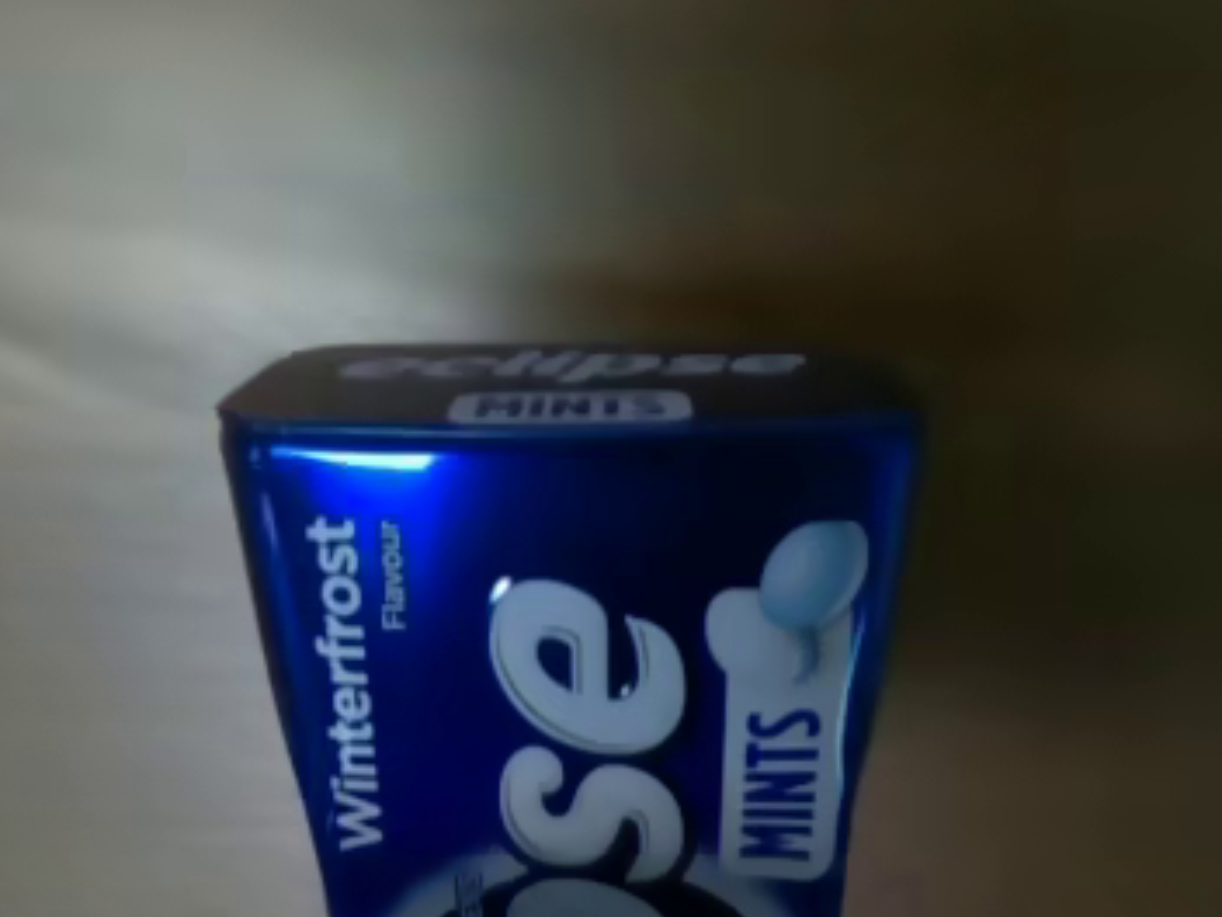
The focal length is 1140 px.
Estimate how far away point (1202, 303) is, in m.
0.134
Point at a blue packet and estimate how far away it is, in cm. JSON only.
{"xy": [574, 533], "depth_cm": 6.1}
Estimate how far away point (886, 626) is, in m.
0.065
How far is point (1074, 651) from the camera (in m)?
0.149
